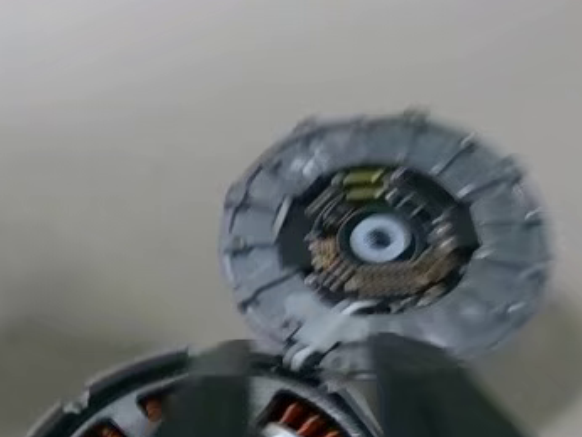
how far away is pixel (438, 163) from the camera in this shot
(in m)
Roughly 0.199 m.

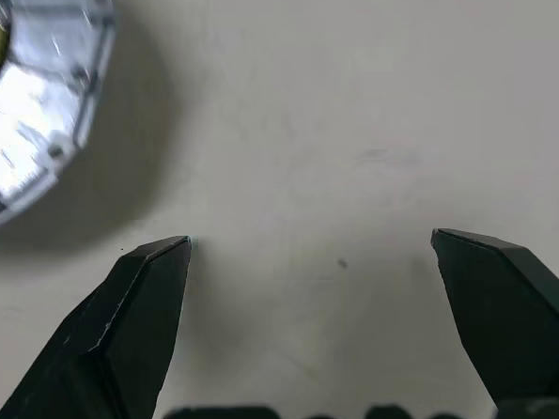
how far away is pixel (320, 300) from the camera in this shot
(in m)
Roughly 0.119 m.

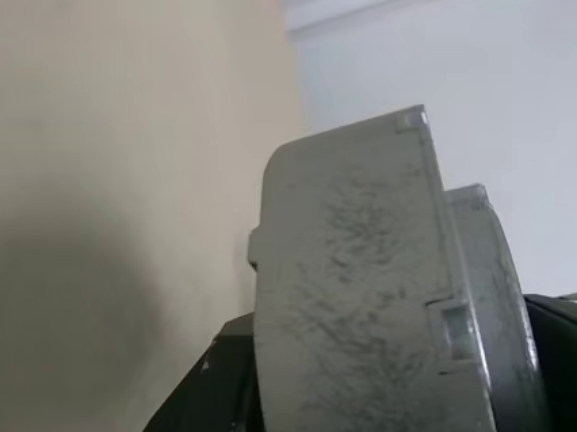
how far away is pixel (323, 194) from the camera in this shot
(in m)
Roughly 0.077 m.

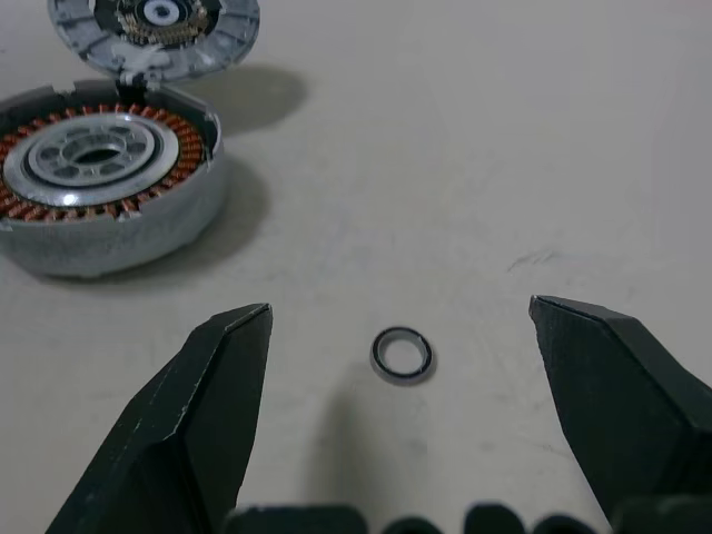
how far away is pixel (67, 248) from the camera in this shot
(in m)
Roughly 0.135 m.

